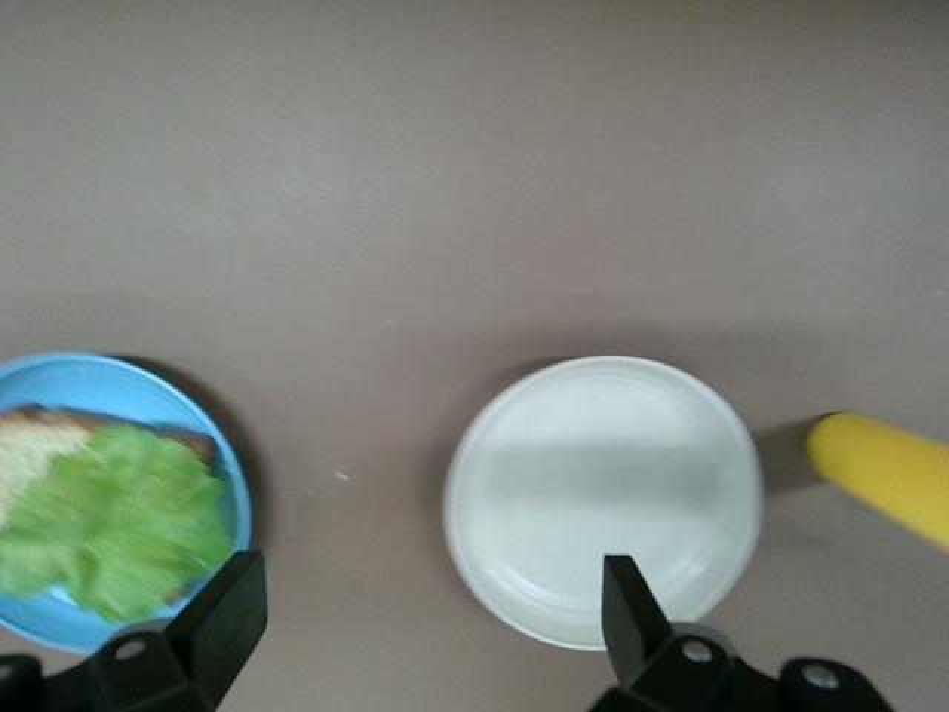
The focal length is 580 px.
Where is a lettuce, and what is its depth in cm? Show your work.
Location: (120, 525)
Opposite edges: (97, 611), (146, 431)
Apparent span = √((146 - 97)² + (611 - 431)²) = 187 px
Real span ≈ 11.3 cm
Depth = focal length × real span / apparent span = 580 × 11.3 / 187 = 35.0 cm
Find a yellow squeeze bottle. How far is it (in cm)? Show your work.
Location: (894, 467)
Opposite edges: (870, 504), (911, 434)
Apparent span = √((911 - 870)² + (504 - 434)²) = 81 px
Real span ≈ 4.6 cm
Depth = focal length × real span / apparent span = 580 × 4.6 / 81 = 32.9 cm
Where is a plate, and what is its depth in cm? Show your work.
Location: (604, 456)
Opposite edges: (449, 547), (755, 452)
Apparent span = √((755 - 449)² + (547 - 452)²) = 320 px
Real span ≈ 20.6 cm
Depth = focal length × real span / apparent span = 580 × 20.6 / 320 = 37.3 cm
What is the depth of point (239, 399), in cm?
37.0
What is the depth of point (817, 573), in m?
0.398
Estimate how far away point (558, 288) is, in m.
0.365
